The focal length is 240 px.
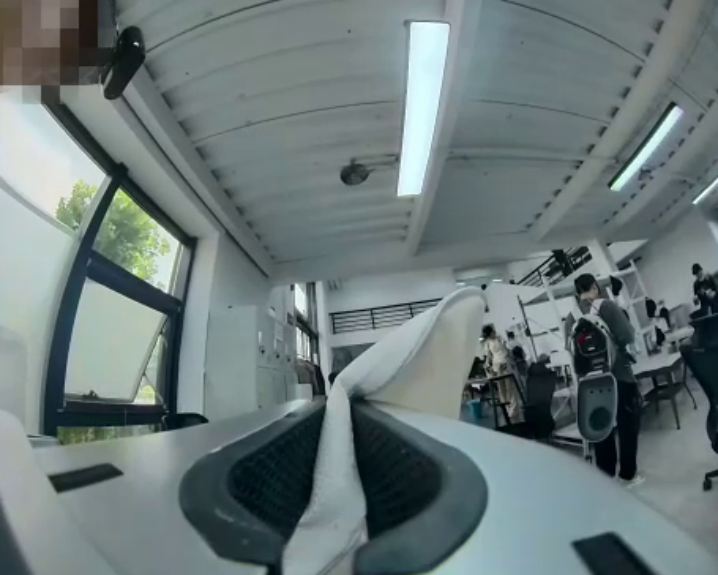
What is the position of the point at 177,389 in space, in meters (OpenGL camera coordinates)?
(-1.362, -0.789, -1.441)

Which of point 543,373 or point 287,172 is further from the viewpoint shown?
point 543,373

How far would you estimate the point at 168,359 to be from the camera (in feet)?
4.81

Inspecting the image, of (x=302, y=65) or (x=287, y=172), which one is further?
(x=287, y=172)

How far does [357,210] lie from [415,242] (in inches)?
33.12

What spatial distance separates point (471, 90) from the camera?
1326 mm

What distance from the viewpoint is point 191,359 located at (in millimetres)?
1518

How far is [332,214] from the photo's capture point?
2.44 m

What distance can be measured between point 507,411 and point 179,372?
133.20 inches

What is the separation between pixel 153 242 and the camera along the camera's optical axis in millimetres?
1532

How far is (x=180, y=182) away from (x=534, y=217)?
159.09 inches

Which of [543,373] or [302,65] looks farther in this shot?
[543,373]

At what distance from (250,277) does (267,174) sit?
1232mm

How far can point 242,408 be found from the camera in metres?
1.40

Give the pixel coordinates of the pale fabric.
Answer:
(414,348)

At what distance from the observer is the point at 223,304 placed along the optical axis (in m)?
1.90

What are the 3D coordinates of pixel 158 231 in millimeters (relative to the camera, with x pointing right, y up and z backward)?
(-1672, 467, -1576)

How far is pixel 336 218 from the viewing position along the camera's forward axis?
2.52 m
